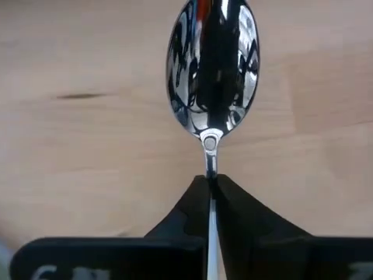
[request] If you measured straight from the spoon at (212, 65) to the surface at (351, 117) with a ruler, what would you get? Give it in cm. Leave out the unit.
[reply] 9.4
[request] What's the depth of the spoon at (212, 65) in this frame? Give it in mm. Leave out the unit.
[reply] 100
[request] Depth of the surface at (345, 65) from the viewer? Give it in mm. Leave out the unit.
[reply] 140
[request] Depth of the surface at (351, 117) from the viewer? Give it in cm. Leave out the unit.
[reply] 14.1
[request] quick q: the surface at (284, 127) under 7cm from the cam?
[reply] no
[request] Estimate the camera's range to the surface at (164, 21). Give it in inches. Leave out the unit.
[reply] 5.6
